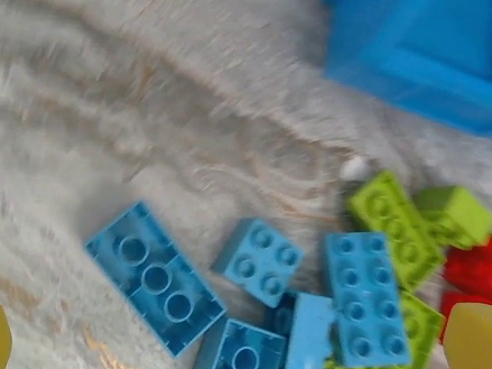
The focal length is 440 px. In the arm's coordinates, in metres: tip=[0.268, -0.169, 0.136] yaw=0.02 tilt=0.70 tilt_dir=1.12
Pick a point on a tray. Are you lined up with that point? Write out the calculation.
Tray: pixel (449, 5)
Where the gripper would land if it went straight down: (136, 280)
Gap right in the picture: about 0.211 m
Gap up in the picture: about 0.175 m
Picture right, in the arm's axes = (cos(yaw), sin(yaw)) = (cos(0.02), sin(0.02)) = (1.000, 0.020)
Picture up, in the arm's axes = (-sin(yaw), cos(yaw)) = (-0.020, 1.000)
Move = gap right * picture right + gap up * picture up = 0.211 * (1.000, 0.020) + 0.175 * (-0.020, 1.000) = (0.207, 0.179) m
Goal = tip + move = (0.268, -0.169) + (0.207, 0.179) = (0.475, 0.010) m
Distance to move = sqrt(0.207^2 + 0.179^2) = 0.274 m
Lined up (within 0.02 m)? 0.274 >= 0.02, so no
